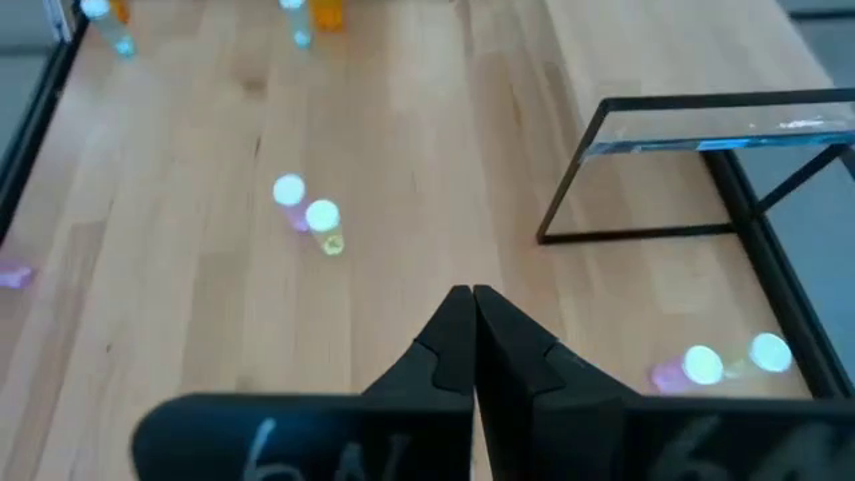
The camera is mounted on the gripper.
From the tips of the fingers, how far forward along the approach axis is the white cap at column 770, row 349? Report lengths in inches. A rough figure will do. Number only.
7
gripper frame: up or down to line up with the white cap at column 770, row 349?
down
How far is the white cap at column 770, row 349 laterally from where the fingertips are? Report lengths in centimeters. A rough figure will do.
24 right
